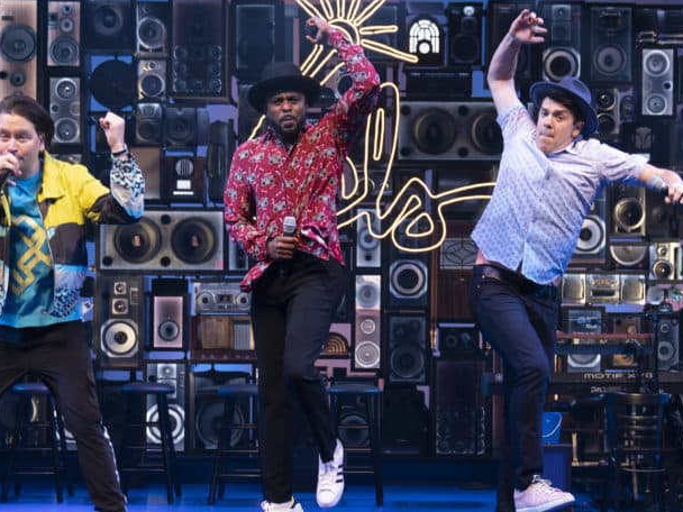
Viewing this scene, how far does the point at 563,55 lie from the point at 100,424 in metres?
5.79

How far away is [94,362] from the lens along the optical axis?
30.0 ft

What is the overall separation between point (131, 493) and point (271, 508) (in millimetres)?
4212

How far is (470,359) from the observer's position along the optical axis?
907cm

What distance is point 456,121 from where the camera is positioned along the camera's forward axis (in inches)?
363

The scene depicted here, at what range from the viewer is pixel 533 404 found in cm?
465

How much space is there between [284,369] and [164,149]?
4956mm

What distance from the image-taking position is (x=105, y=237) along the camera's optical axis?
30.5ft

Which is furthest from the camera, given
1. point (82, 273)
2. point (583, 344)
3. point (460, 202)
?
point (460, 202)

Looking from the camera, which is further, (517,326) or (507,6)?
(507,6)

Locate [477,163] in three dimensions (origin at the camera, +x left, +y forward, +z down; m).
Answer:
(-1.08, 9.25, -0.73)

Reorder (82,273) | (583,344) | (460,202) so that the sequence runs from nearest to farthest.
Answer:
(82,273), (583,344), (460,202)

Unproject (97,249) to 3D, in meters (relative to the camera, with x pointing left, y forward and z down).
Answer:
(1.91, 9.33, -0.05)

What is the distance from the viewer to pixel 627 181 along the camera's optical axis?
4929 mm

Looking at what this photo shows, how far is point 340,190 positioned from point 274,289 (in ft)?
14.6

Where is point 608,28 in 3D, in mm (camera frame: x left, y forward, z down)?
(-2137, 9317, -1823)

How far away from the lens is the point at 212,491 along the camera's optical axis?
27.1 feet

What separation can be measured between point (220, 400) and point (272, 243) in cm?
467

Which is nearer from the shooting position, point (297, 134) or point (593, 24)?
point (297, 134)

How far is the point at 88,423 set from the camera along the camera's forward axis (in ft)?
15.0

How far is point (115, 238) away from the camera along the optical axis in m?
9.30

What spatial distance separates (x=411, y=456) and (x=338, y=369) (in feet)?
2.86
